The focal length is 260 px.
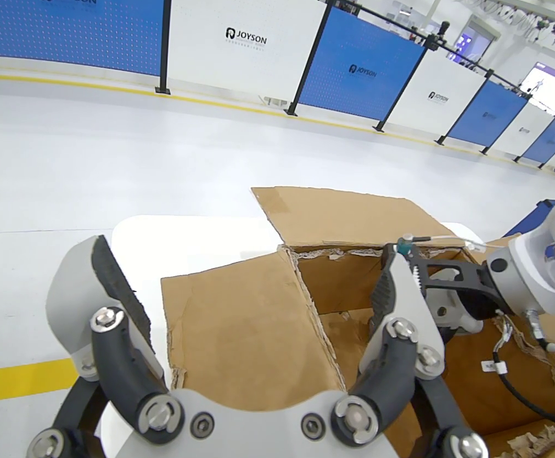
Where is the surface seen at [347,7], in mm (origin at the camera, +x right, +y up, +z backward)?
(724, 2298, -2789)

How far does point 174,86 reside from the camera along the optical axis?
2.556m

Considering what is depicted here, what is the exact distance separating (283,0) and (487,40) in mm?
5688

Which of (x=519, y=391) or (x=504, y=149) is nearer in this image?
(x=519, y=391)

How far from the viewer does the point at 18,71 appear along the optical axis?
1.905 metres

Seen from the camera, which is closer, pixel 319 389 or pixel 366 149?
pixel 319 389

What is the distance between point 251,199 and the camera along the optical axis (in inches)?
67.63

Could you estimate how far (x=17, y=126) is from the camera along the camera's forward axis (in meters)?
1.457

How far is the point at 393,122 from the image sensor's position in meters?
4.017

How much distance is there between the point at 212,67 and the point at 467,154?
15.154 feet

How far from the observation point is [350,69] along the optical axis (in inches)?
124.98

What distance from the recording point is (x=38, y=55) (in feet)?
6.272

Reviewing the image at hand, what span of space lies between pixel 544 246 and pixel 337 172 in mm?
2265

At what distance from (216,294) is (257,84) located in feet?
10.061

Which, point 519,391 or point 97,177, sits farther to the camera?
point 97,177

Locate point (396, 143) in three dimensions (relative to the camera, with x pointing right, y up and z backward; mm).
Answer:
(1642, 1184, -3790)

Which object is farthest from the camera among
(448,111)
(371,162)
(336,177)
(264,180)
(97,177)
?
(448,111)

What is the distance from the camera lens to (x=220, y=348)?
196 mm

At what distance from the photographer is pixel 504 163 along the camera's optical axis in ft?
17.475

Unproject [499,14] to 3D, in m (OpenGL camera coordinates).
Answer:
(4.493, 4.329, -5.283)

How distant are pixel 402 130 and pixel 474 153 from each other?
1848 mm

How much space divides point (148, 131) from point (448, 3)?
260.69 inches

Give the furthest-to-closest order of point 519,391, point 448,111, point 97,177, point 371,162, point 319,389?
point 448,111
point 371,162
point 97,177
point 519,391
point 319,389
